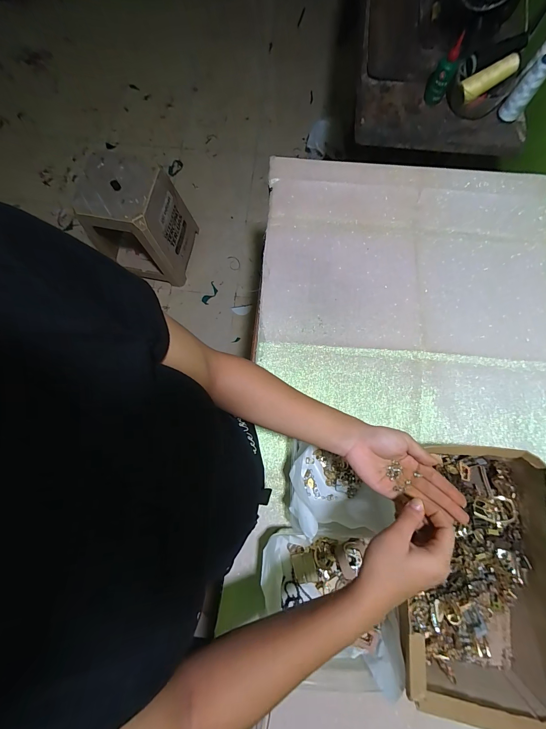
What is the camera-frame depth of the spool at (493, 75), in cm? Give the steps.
Edge pixels: (462, 94), (520, 60)
Physical span parallel to the image plane: about 14.5 cm
Apparent span = sqrt((520 - 462)^2 + (94 - 60)^2) = 67 px
Focal length: about 290 px
Distance from the camera = focal length * physical span / apparent span = 290 * 14.5 / 67 = 62.8 cm
